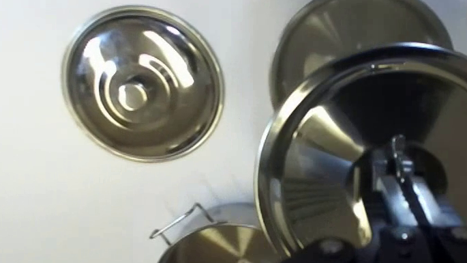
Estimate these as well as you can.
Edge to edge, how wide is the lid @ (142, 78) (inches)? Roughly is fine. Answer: 3
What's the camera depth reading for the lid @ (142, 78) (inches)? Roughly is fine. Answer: 11
